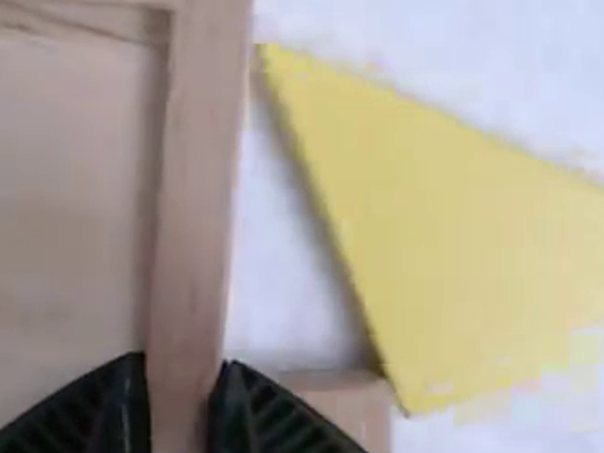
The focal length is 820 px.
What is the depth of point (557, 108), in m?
0.12
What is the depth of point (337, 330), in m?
0.14
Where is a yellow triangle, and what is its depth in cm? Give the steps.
Position in the image: (464, 268)
Opposite edges: (405, 409), (521, 148)
Apparent span = sqrt((521 - 405)**2 + (409 - 148)**2) = 286 px
Actual span ~ 4.5 cm
Distance = focal length * actual span / apparent span = 820 * 4.5 / 286 = 12.9 cm
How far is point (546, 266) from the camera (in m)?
0.13
